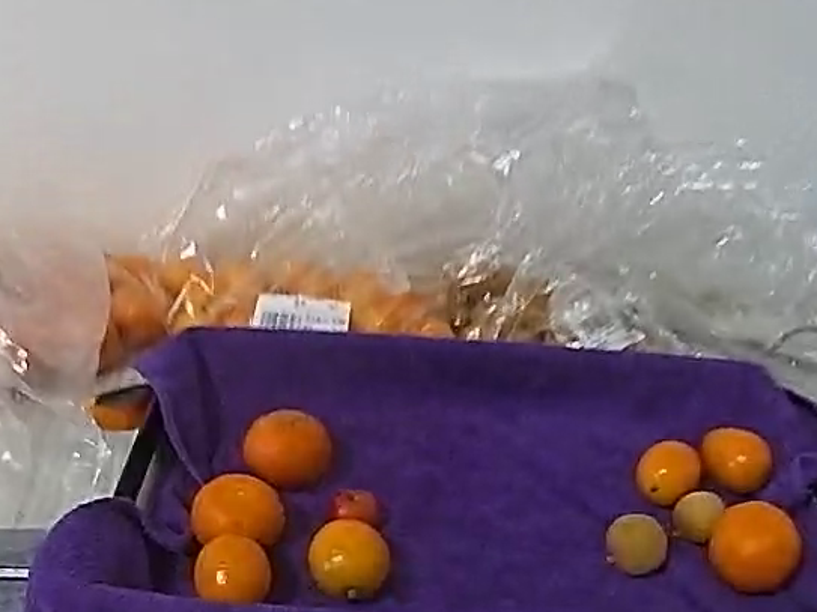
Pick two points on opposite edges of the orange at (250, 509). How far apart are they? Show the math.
Actual span ~ 3.9 cm
Endpoints: (191, 505), (283, 512)
Apparent span = sqrt((283 - 191)**2 + (512 - 505)**2) = 92 px
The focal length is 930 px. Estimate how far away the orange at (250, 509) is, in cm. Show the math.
Depth = focal length * actual span / apparent span = 930 * 3.9 / 92 = 39.4 cm
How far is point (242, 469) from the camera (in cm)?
45.4
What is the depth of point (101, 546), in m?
0.357
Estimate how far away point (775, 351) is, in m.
0.559
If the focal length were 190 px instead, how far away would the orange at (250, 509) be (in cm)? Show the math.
Depth = focal length * actual span / apparent span = 190 * 3.9 / 92 = 8.1 cm
